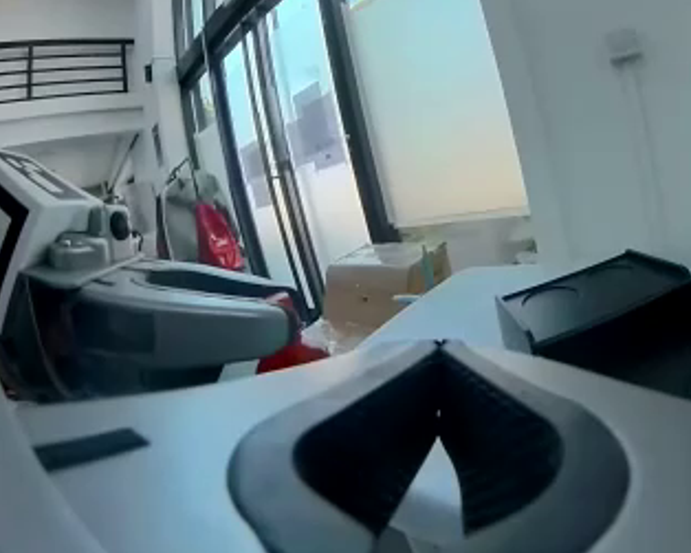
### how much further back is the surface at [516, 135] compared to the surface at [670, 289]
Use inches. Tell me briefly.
The surface at [516, 135] is 20.3 inches farther back.

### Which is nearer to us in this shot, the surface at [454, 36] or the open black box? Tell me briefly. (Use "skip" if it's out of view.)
The open black box, I think.

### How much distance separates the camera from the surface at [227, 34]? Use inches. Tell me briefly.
Maybe 90.1 inches.

